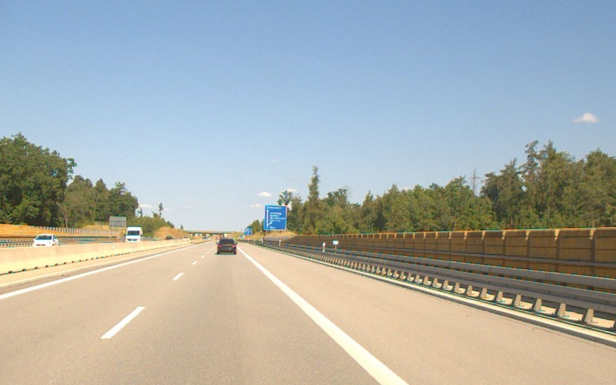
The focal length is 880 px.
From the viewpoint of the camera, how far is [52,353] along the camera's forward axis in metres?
11.1

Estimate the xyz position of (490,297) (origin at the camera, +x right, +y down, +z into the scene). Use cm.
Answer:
(466, 257, 2268)

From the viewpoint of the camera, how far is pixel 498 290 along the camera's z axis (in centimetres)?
2163

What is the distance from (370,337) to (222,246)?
207 feet

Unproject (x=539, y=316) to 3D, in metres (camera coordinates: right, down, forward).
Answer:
(4.40, 2.27, 17.01)

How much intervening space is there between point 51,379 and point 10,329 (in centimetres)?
520

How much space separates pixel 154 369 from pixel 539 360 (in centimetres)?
498

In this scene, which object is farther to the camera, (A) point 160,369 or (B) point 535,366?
(B) point 535,366

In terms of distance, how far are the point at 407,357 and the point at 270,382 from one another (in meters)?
2.74

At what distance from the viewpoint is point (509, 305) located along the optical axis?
1962 cm

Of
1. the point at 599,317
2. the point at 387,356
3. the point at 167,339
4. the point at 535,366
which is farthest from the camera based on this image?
the point at 599,317

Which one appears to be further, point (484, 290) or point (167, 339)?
point (484, 290)

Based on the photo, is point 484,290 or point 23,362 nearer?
point 23,362

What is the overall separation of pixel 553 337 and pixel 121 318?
7.63 m

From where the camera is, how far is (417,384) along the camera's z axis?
933 cm

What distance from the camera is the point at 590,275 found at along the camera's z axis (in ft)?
63.4

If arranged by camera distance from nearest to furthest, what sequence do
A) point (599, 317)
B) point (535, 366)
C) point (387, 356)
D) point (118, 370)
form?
point (118, 370) < point (535, 366) < point (387, 356) < point (599, 317)

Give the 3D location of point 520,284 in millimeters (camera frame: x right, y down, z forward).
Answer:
(4649, 1931, 19523)

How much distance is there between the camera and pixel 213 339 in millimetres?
13066

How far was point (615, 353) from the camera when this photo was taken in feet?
40.2

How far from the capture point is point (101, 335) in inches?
522

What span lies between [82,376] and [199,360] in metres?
1.84

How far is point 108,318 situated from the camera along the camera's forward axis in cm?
1605
